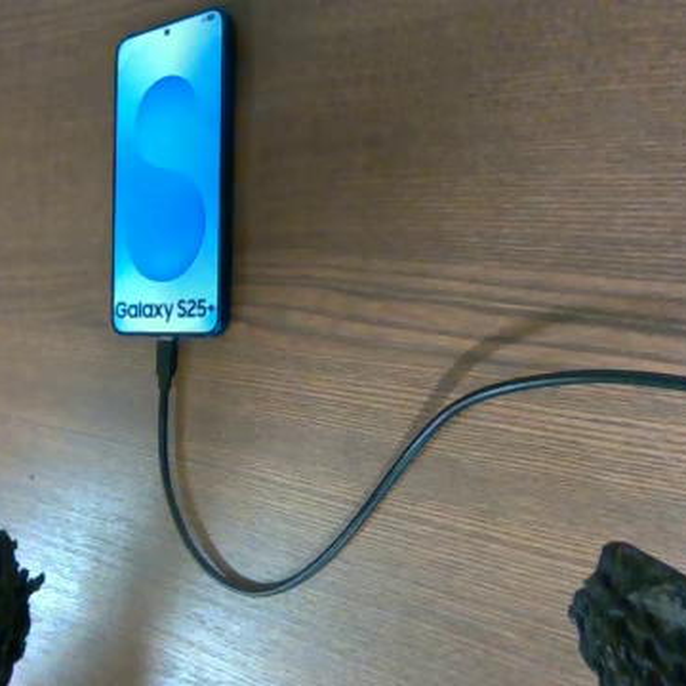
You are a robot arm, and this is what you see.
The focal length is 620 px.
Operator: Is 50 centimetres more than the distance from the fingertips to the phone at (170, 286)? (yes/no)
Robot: yes
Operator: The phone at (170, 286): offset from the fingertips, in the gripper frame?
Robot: 7.2 centimetres left, 3.3 centimetres down, 22.1 centimetres forward
